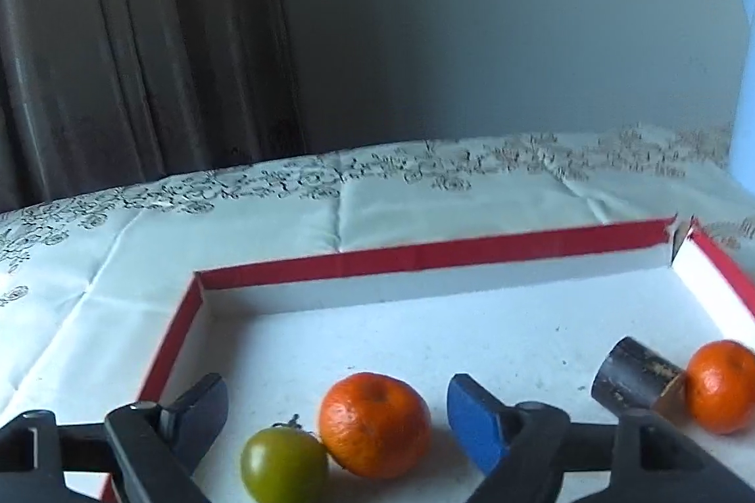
- the green tomato at pixel column 281, row 461 range from camera: 171 mm
- width of the big orange tangerine at pixel column 372, row 417 in scene: 44 mm
- Distance (the big orange tangerine at pixel column 372, row 417, the green tomato at pixel column 281, row 461): 38 mm
